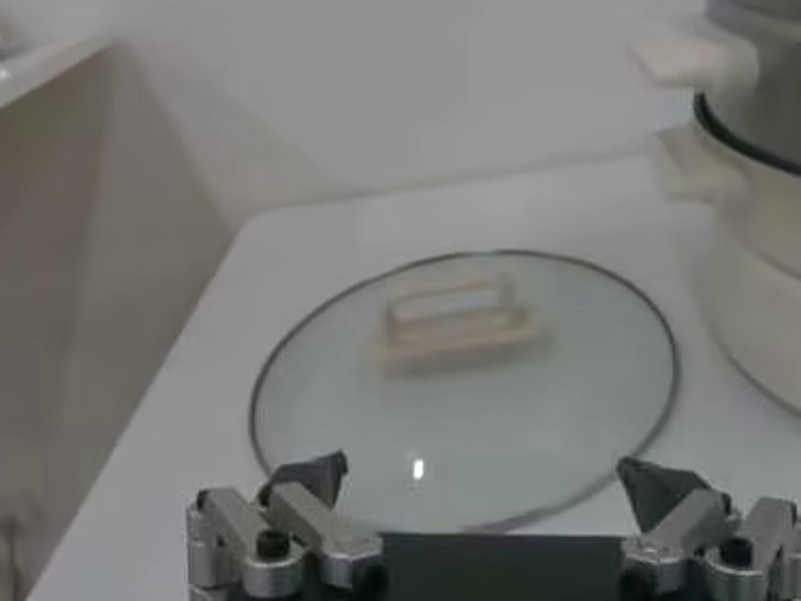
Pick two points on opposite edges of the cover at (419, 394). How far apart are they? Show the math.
Actual size ≈ 27.0 cm
Endpoints: (251, 408), (675, 375)
Size in the image = √((675 − 251)² + (408 − 375)²) = 425 px
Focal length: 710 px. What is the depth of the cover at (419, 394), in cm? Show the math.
Distance = focal length × actual size ÷ size in the image = 710 × 27.0 ÷ 425 = 45.1 cm
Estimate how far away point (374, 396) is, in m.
0.46
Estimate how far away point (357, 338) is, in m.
0.51
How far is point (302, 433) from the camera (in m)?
0.43
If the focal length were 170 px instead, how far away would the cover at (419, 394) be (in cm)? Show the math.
Distance = focal length × actual size ÷ size in the image = 170 × 27.0 ÷ 425 = 10.8 cm
